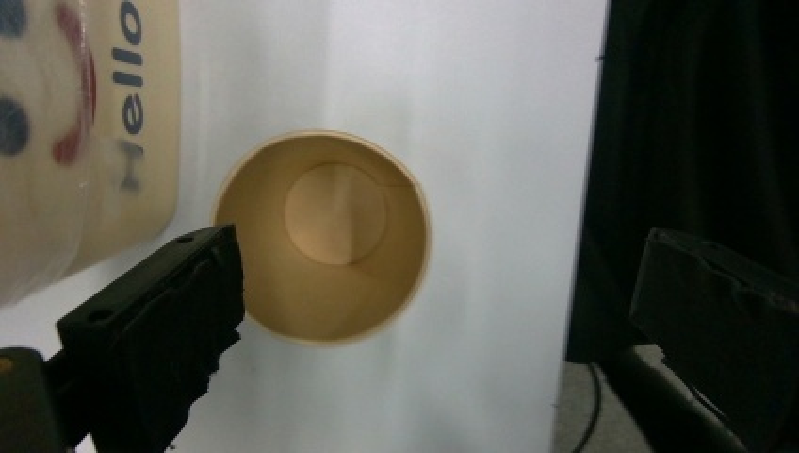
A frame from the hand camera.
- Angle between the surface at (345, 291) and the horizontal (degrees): 84
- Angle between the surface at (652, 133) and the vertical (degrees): 26
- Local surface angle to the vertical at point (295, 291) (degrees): 5
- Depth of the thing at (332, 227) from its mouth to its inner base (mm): 78
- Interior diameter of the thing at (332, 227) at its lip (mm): 69
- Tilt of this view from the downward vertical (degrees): 10
